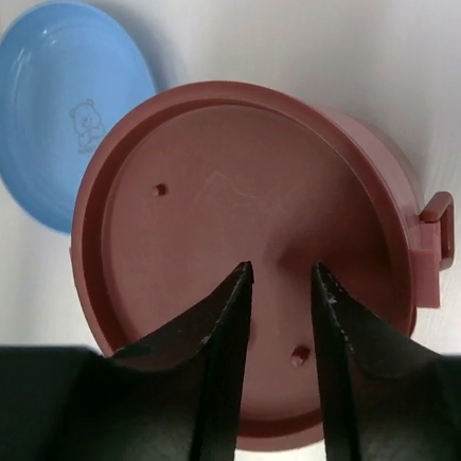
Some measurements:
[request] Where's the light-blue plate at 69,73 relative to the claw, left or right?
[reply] left
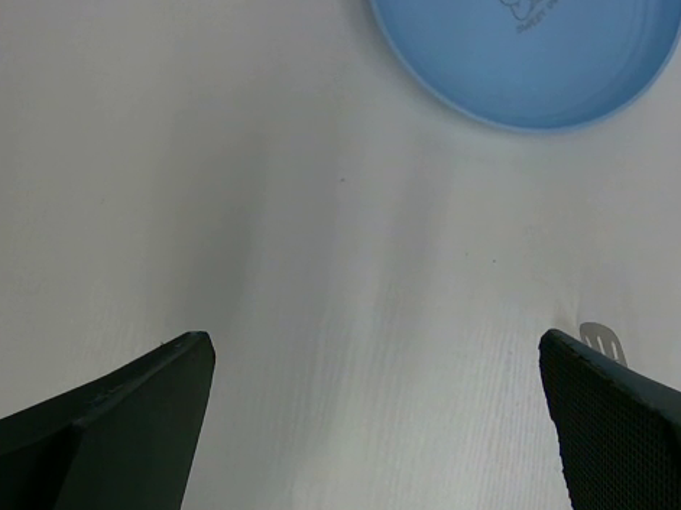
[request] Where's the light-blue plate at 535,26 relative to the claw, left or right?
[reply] right
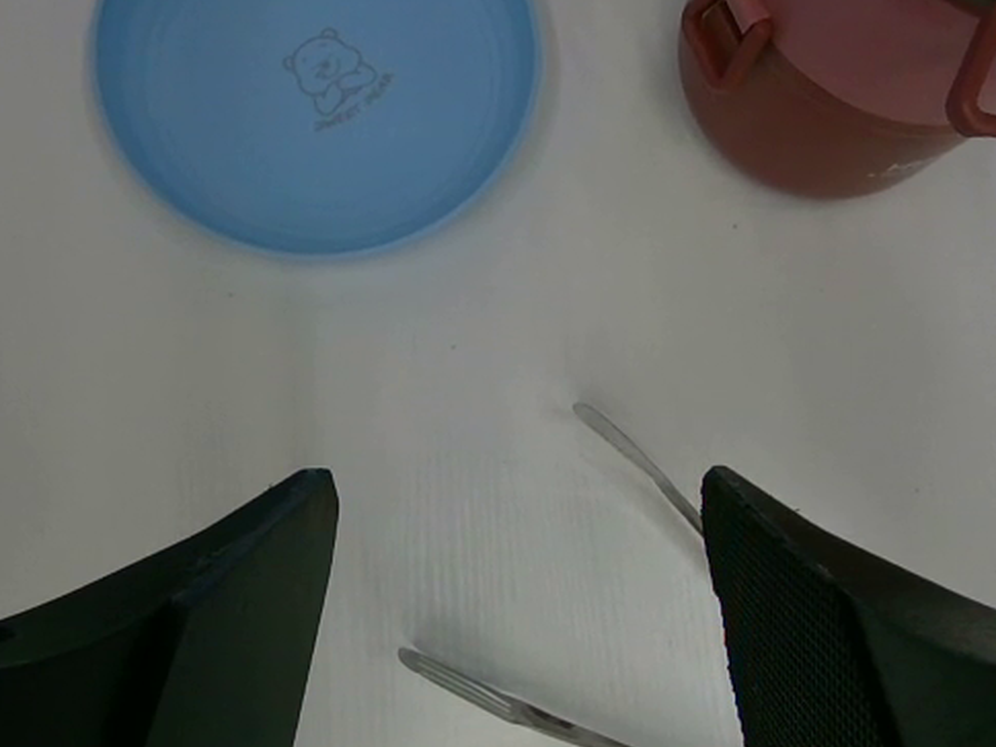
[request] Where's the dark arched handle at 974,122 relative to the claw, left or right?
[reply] right
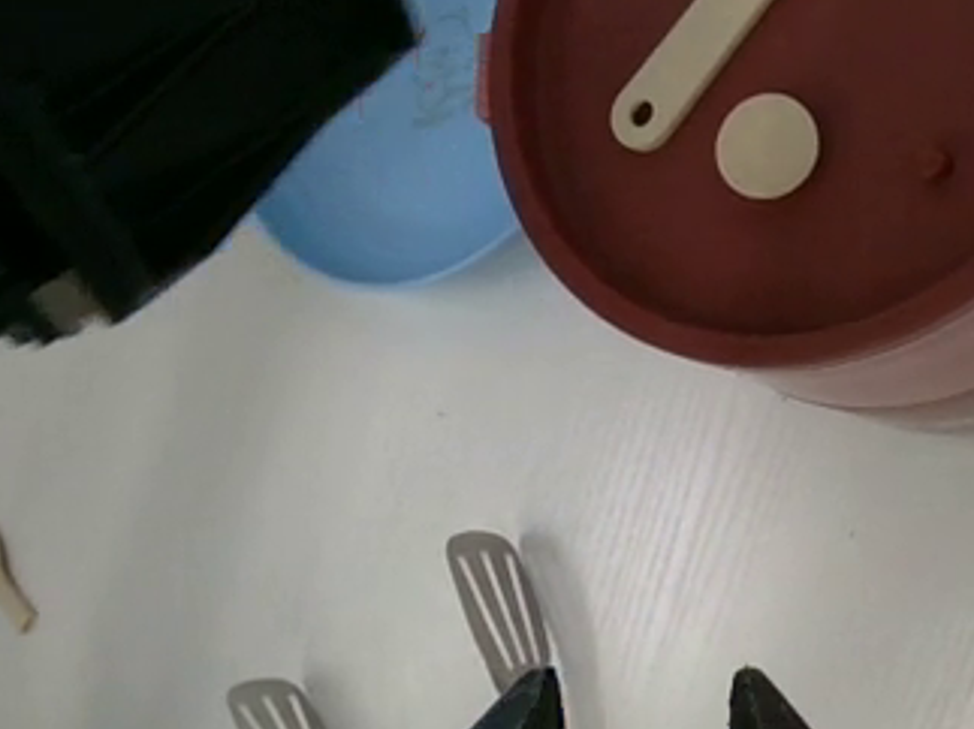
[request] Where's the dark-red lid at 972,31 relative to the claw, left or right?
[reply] right
